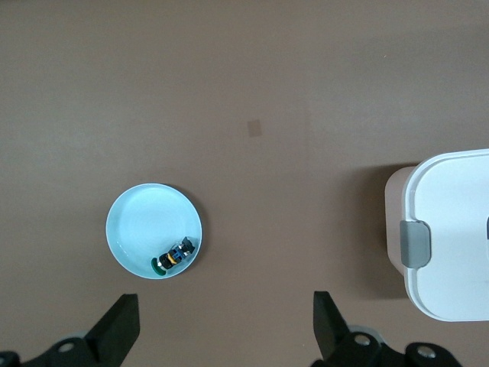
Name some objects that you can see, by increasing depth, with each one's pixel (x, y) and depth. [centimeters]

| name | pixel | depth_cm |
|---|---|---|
| white plastic container | [437, 209] | 39.2 |
| small toy figure | [179, 252] | 53.9 |
| light blue plate | [144, 222] | 57.5 |

